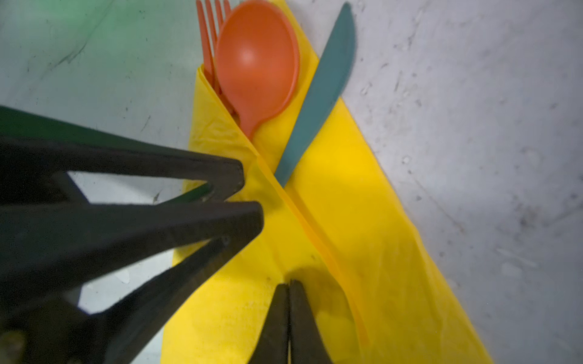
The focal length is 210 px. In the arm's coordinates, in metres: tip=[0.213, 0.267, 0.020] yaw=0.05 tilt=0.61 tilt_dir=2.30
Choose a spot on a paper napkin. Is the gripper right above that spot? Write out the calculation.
Paper napkin: at (347, 220)
Where the gripper would land: (290, 287)
Gap right in the picture: about 0.027 m
Gap up in the picture: about 0.033 m
Picture right, in the arm's axes = (cos(yaw), sin(yaw)) = (cos(0.05), sin(0.05)) = (0.999, 0.050)
Picture up, in the arm's axes = (-sin(yaw), cos(yaw)) = (-0.050, 0.999)
Move = gap right * picture right + gap up * picture up = 0.027 * (0.999, 0.050) + 0.033 * (-0.050, 0.999) = (0.025, 0.034) m
Target = tip + move = (0.213, 0.267) + (0.025, 0.034) = (0.238, 0.301) m
Distance to move = sqrt(0.025^2 + 0.034^2) = 0.042 m
Lined up (within 0.02 m)? 0.042 >= 0.02, so no
